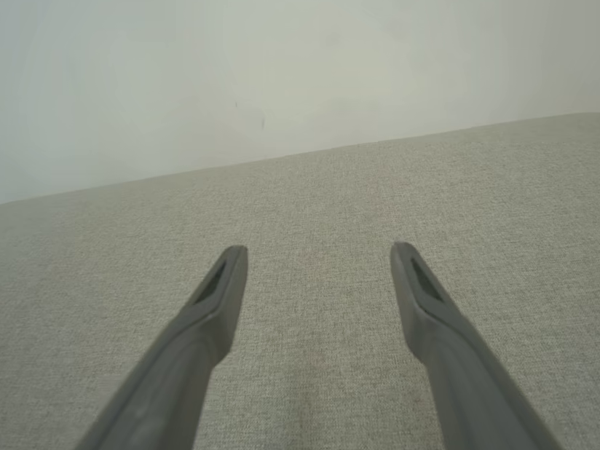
z offset the point at (196, 46) from the point at (192, 175)	0.118 metres
z offset the point at (171, 104) from the point at (474, 33)	0.109 metres
z offset the point at (406, 72) from the point at (281, 426)	0.391 metres
depth to the point at (98, 401)	0.194 metres
estimated 3D distance, the point at (196, 46) to the point at (406, 72)	0.324 metres
distance between the point at (281, 426) and the point at (171, 104)	0.583 metres
Distance (the point at (474, 33), the point at (98, 401))	0.615 metres
